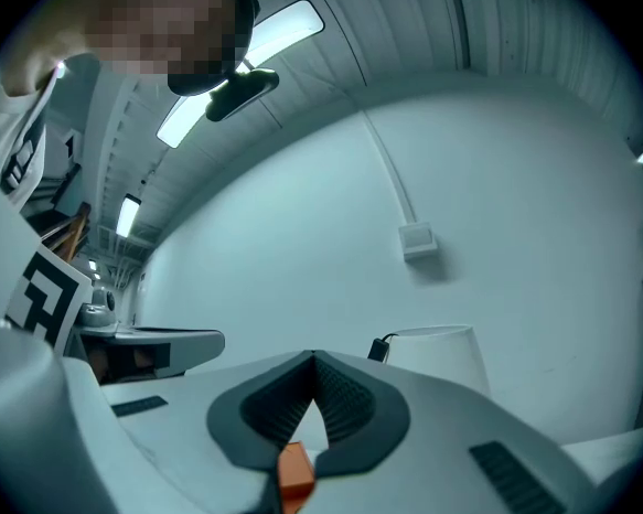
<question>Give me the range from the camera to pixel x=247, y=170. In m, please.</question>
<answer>1.081 metres</answer>
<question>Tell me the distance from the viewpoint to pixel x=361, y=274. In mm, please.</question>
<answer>474 millimetres</answer>
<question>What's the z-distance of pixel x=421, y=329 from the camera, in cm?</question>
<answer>35.5 centimetres</answer>
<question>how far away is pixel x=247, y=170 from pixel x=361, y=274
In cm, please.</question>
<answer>112.1 centimetres</answer>
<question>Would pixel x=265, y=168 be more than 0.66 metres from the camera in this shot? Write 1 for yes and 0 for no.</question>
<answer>1</answer>
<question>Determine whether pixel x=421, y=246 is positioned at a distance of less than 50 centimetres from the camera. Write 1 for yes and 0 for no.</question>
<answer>1</answer>
